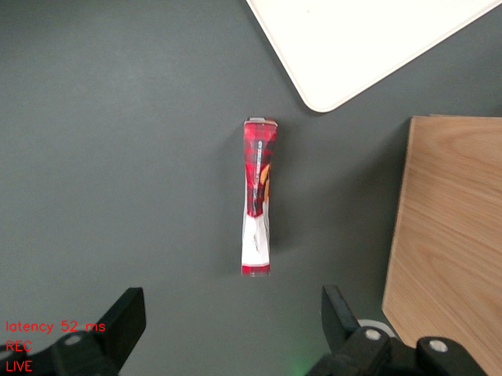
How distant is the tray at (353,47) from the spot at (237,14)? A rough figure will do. approx. 172 millimetres
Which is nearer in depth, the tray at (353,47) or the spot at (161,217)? the tray at (353,47)
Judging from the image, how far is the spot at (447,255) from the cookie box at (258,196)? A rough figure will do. approx. 247 millimetres
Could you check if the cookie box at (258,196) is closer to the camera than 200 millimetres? no
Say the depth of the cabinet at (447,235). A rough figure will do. approx. 377 millimetres
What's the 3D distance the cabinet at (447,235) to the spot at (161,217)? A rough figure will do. approx. 415 millimetres
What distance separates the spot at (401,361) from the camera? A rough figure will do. approx. 97 millimetres
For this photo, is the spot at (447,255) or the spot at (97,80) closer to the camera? the spot at (447,255)
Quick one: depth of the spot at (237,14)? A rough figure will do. approx. 425 millimetres
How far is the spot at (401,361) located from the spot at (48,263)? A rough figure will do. approx. 588 millimetres
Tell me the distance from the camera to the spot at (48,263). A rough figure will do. approx. 521 millimetres
